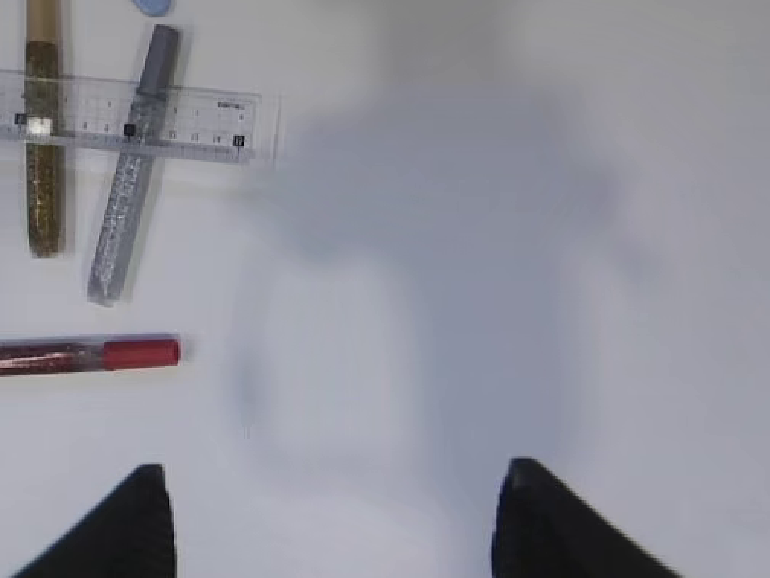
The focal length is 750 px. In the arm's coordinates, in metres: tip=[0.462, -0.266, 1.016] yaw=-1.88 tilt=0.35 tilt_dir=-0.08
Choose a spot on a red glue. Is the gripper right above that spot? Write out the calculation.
Red glue: at (38, 359)
Spot straight below the gripper: (362, 337)
Error right in the picture ≈ -0.150 m
Error up in the picture ≈ -0.010 m
Picture right, in the arm's axes = (cos(yaw), sin(yaw)) = (cos(-1.88), sin(-1.88)) = (-0.304, -0.953)
Picture up, in the arm's axes = (-sin(yaw), cos(yaw)) = (0.953, -0.304)
Move = error right × picture right + error up × picture up = -0.150 × (-0.304, -0.953) + (-0.010) × (0.953, -0.304) = (0.036, 0.146) m
Goal = tip + move = (0.462, -0.266) + (0.036, 0.146) = (0.498, -0.120) m
Length of the move = √(0.036² + 0.146²) = 0.150 m
Lined up (within 0.02 m)? 0.150 ≥ 0.02, so no
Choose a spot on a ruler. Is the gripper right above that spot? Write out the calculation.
Ruler: at (78, 113)
Spot straight below the gripper: (362, 337)
Error right in the picture ≈ -0.133 m
Error up in the picture ≈ 0.103 m
Picture right, in the arm's axes = (cos(yaw), sin(yaw)) = (cos(-1.88), sin(-1.88)) = (-0.304, -0.953)
Picture up, in the arm's axes = (-sin(yaw), cos(yaw)) = (0.953, -0.304)
Move = error right × picture right + error up × picture up = -0.133 × (-0.304, -0.953) + 0.103 × (0.953, -0.304) = (0.139, 0.095) m
Goal = tip + move = (0.462, -0.266) + (0.139, 0.095) = (0.601, -0.171) m
Length of the move = √(0.139² + 0.095²) = 0.168 m
Lined up (within 0.02 m)? 0.168 ≥ 0.02, so no
